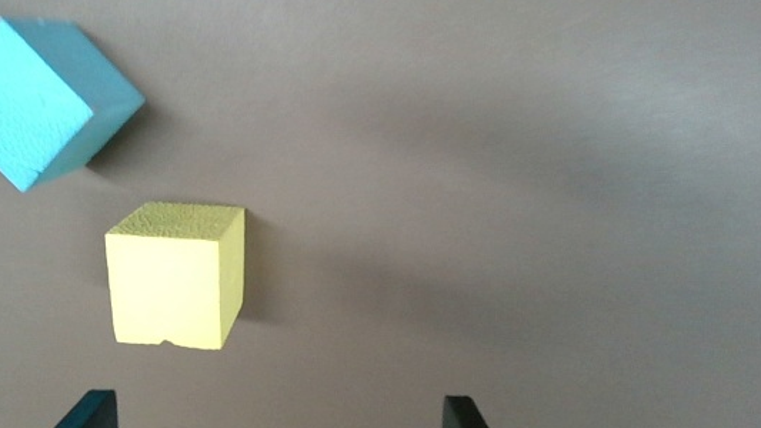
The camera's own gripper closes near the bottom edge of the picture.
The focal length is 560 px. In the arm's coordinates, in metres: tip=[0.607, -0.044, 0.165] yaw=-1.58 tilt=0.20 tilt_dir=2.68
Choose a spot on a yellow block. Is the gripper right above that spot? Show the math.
Yellow block: pixel (176, 254)
Going straight down, the gripper lands at: (324, 240)
Error right in the picture ~ -0.070 m
Error up in the picture ~ 0.010 m, after correcting for the viewing angle (in raw pixels, the point is below the landing spot)
Picture right, in the arm's axes = (cos(yaw), sin(yaw)) = (cos(-1.58), sin(-1.58)) = (-0.009, -1.000)
Picture up, in the arm's axes = (-sin(yaw), cos(yaw)) = (1.000, -0.009)
Move = error right * picture right + error up * picture up = -0.070 * (-0.009, -1.000) + 0.010 * (1.000, -0.009) = (0.011, 0.070) m
Target = tip + move = (0.607, -0.044) + (0.011, 0.070) = (0.618, 0.026) m
Length of the move = sqrt(0.011**2 + 0.070**2) = 0.071 m
Lined up (within 0.02 m)? 0.071 >= 0.02, so no
